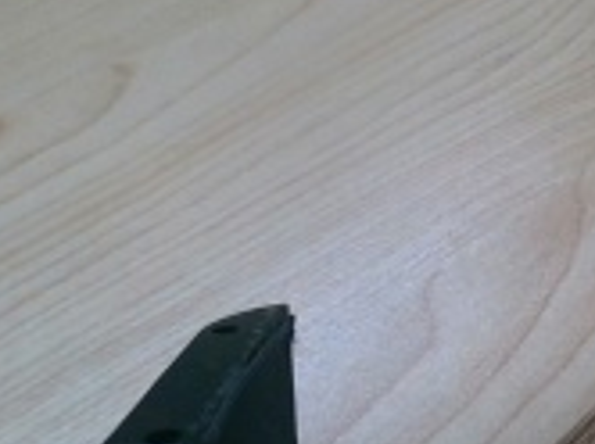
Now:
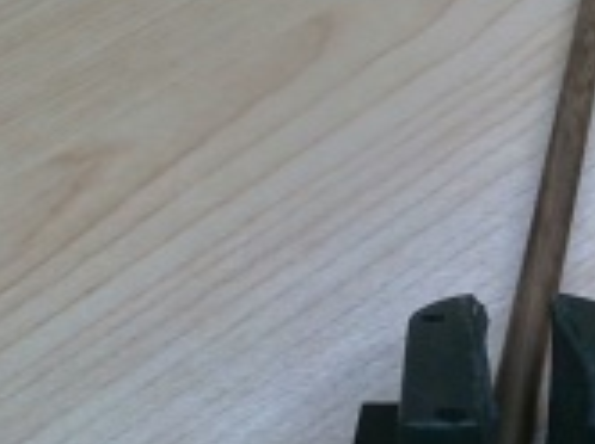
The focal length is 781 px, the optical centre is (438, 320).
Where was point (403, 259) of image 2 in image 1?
[38, 303]
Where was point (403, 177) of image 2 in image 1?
[46, 241]
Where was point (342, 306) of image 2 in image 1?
out of view
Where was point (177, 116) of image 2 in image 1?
out of view
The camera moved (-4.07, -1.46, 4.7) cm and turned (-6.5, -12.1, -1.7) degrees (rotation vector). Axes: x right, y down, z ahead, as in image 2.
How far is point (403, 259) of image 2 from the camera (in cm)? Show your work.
Same point in image 1: (38, 303)
Lens distortion: small
Without the rotation = (38, 303) rotated by (6.5, 12.1, 1.7) degrees = (228, 210)
Shift in x = 228 − 403 = -175 px
Pixels from centre = 228 − 438 = -210 px
Depth = (focal length × move right − pixels from centre × move ahead) / shift = (781 × (-4.07) − (-210) × 4.7) / (-175) = (-3178.67 − (-987)) / (-175) = -2191.67 / (-175) = 12.5 cm
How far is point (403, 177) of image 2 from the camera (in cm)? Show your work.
Same point in image 1: (46, 241)
Lens distortion: small
Without the rotation = (46, 241) rotated by (6.5, 12.1, 1.7) degrees = (234, 151)
Shift in x = 234 − 403 = -169 px
Pixels from centre = 234 − 438 = -204 px
Depth = (focal length × move right − pixels from centre × move ahead) / shift = (781 × (-4.07) − (-204) × 4.7) / (-169) = (-3178.67 − (-958.8)) / (-169) = -2219.87 / (-169) = 13.1 cm
